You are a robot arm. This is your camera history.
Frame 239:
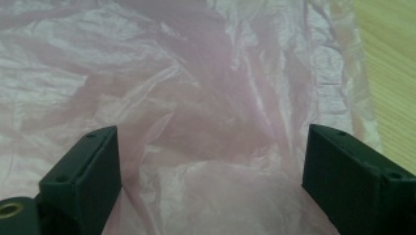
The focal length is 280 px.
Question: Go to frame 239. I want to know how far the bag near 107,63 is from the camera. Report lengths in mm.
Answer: 132

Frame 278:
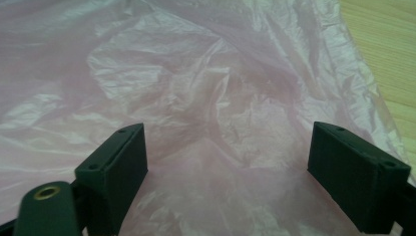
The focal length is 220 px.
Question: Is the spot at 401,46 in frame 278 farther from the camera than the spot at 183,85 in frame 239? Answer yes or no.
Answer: yes

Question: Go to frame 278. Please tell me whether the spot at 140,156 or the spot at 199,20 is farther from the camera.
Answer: spot at 199,20

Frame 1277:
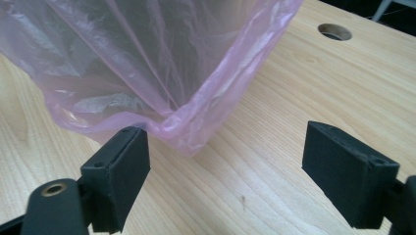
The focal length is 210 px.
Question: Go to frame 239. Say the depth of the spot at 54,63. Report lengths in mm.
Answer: 127

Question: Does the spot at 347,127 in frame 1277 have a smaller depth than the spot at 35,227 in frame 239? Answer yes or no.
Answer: no

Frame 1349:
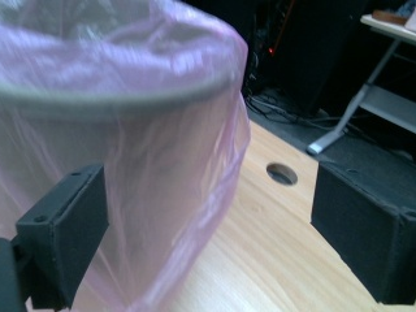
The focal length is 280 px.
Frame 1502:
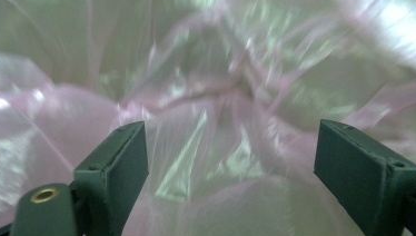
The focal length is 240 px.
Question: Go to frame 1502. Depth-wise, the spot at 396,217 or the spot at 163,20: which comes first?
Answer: spot at 396,217

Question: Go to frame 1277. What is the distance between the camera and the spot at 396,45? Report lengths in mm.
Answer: 305

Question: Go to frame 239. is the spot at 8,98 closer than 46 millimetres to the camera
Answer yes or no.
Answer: no

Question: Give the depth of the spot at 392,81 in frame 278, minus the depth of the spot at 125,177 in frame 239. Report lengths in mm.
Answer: 45

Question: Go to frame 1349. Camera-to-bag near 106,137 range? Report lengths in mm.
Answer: 131

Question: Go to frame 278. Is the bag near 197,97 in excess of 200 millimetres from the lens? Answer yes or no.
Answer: no

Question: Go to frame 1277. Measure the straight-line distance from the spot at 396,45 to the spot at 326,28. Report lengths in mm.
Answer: 98

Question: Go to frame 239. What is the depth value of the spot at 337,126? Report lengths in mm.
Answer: 112

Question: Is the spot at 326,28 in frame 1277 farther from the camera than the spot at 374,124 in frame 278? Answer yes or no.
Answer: yes

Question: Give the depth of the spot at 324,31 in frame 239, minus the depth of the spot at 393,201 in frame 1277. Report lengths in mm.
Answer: 96

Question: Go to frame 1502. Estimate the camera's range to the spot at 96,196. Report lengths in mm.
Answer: 63

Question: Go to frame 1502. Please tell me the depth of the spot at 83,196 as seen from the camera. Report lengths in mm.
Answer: 63

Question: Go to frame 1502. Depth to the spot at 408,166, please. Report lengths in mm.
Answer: 63

